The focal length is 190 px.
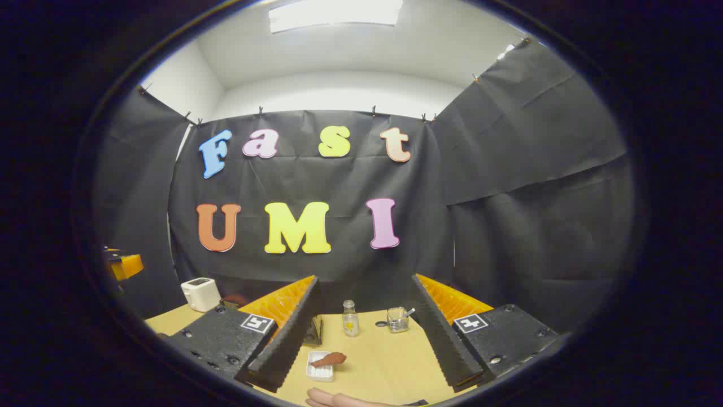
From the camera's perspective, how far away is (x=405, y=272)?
0.947m

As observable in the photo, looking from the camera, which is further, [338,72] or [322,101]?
[338,72]

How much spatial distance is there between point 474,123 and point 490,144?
0.654 ft

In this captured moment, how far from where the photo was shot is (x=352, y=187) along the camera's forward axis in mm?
1014

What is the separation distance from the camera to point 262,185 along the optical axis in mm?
914

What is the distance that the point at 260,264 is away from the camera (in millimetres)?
807

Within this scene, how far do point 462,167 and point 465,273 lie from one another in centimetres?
67.3

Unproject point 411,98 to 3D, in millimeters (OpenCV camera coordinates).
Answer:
(554, -1415, 1655)

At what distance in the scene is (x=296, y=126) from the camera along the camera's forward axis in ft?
3.381

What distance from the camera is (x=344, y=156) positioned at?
41.52 inches

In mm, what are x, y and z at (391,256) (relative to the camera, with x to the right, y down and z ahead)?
(155, 307, 954)

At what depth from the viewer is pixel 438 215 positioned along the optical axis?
3.313 feet

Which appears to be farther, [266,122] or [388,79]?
[388,79]

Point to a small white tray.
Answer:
[319,366]

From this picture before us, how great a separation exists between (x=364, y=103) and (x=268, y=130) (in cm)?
76.5

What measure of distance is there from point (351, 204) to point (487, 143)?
2.741 ft

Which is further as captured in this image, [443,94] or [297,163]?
[443,94]

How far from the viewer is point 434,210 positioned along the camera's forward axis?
1.018 metres
